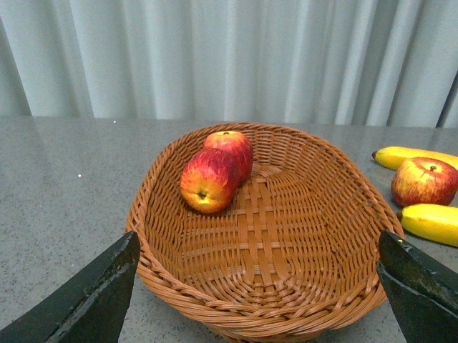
The translation of the brown woven wicker basket located at column 274, row 268 that puts it where the banana located at column 431, row 221 is, in camera coordinates, is 182 millimetres to the right, 37 millimetres up and 41 millimetres forward.
With the apple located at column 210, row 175 as the reference, the banana lies to the right in the picture.
The answer for where the apple is vertically in the image relative to the brown woven wicker basket located at column 274, row 268 is up.
